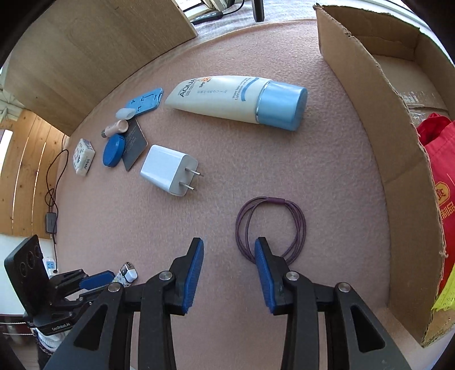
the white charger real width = 3cm
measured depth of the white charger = 14cm
